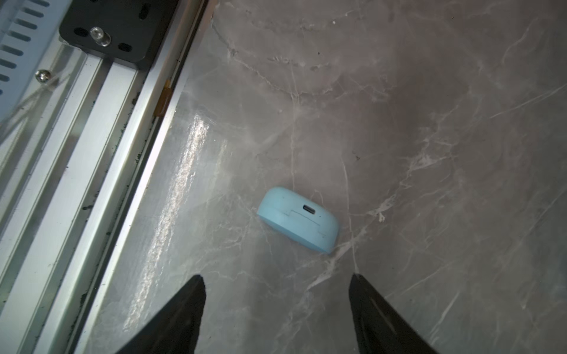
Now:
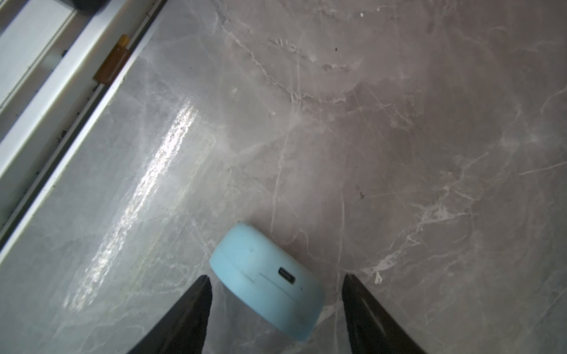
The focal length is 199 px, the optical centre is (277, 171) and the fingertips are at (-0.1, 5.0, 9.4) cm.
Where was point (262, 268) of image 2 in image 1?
[292, 206]
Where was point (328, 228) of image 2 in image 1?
[336, 186]
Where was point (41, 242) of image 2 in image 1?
[146, 225]
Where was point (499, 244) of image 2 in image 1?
[480, 176]
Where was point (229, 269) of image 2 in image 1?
[271, 211]
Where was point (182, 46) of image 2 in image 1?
[210, 78]
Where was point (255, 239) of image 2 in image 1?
[284, 191]
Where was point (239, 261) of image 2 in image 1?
[276, 205]
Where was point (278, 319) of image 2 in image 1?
[308, 236]
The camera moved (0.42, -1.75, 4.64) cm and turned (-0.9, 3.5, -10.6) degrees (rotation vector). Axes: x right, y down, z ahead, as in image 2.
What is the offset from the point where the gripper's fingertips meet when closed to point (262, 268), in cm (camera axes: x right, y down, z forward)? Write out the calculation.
In image 1: (292, 206)
Lens distortion: small
With the camera's turn undone = (292, 206) rotated by (0.9, -3.5, 10.6) degrees = (273, 204)
Parallax in y = 204 - 268 = -64 px
Pixels from centre = 204 - 171 = 33 px
Depth = (focal length * move down - pixels from centre * move ahead) / parallax = (199 * (-1.75) - 33 * 4.64) / (-64) = (-348.25 - 153.12) / (-64) = -501.37 / (-64) = 7.8 cm
Right of the camera ≈ -0.6 cm
Down from the camera ≈ 3.6 cm
Offset = (right, down, depth) - fingertips = (-0.6, 3.6, 7.8) - (-0.1, 5.0, 9.4) = (-0.5, -1.4, -1.6) cm
Between the fingers? no
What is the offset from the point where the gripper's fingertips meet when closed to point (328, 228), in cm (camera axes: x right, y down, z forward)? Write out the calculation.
In image 1: (336, 186)
Lens distortion: small
With the camera's turn undone = (336, 186) rotated by (0.9, -3.5, 10.6) degrees = (320, 192)
Parallax in y = 192 - 228 = -36 px
Pixels from centre = 192 - 171 = 21 px
Depth = (focal length * move down - pixels from centre * move ahead) / parallax = (199 * (-1.75) - 21 * 4.64) / (-36) = (-348.25 - 97.44) / (-36) = -445.69 / (-36) = 12.4 cm
Right of the camera ≈ 3.2 cm
Down from the camera ≈ 3.3 cm
Offset = (right, down, depth) - fingertips = (3.2, 3.3, 12.4) - (-0.1, 5.0, 9.4) = (3.3, -1.7, 3.0) cm
Between the fingers? no
